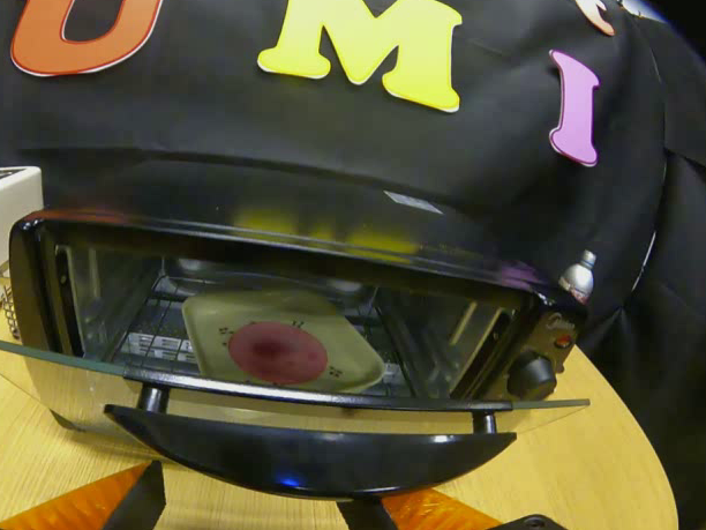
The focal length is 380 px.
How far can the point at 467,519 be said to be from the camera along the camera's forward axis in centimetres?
8.8

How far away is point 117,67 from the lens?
406mm

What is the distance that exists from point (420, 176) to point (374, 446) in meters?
0.590

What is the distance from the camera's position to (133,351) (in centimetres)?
23.1

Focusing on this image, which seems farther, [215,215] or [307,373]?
[307,373]

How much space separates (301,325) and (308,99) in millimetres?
427

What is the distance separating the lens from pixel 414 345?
0.930 ft

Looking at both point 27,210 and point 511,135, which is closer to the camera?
point 27,210

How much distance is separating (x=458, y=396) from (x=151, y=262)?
10.90 inches

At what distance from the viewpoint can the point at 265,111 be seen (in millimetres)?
518

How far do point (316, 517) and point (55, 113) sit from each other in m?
0.676

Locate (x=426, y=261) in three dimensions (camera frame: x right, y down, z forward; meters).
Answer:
(0.035, -0.002, 0.174)

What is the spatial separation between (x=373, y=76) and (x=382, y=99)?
0.048 m

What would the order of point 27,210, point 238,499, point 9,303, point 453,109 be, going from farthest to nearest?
point 453,109
point 27,210
point 9,303
point 238,499

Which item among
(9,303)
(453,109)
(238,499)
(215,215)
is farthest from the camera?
(453,109)

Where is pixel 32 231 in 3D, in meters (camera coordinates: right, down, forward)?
(-0.138, -0.023, 0.117)

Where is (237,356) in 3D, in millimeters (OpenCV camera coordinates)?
(-81, 73, 244)

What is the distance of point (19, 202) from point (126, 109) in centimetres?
24.1

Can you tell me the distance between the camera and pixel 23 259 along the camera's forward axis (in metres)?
0.119

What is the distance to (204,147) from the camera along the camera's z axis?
507mm

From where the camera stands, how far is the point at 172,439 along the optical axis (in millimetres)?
84

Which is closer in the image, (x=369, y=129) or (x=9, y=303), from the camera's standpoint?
(x=9, y=303)

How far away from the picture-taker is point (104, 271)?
19.0 centimetres
